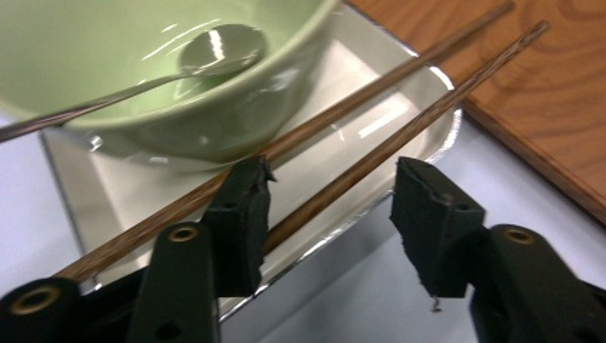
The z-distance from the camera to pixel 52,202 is 14.2 cm.
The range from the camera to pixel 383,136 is 13.5 cm.
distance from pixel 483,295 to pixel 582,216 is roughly 8.2 cm
